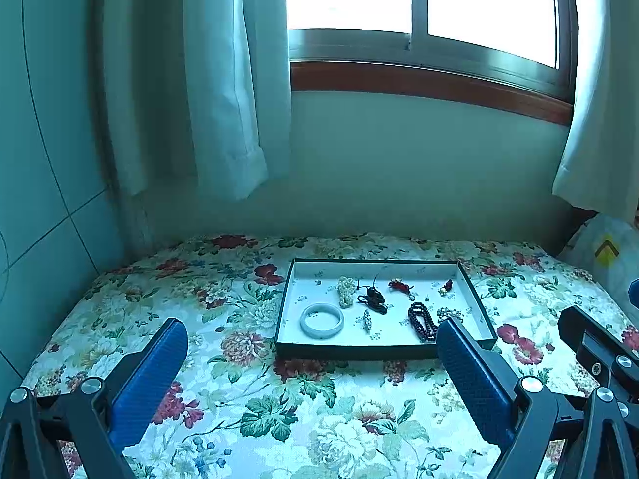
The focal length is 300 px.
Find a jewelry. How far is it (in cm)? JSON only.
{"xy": [317, 333], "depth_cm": 44.6}
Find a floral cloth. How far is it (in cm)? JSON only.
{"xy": [368, 460], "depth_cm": 27.1}
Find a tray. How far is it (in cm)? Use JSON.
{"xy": [311, 280], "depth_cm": 57.0}
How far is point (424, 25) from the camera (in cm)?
62.0
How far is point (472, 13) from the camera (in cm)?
59.8
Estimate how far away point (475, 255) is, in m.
0.663
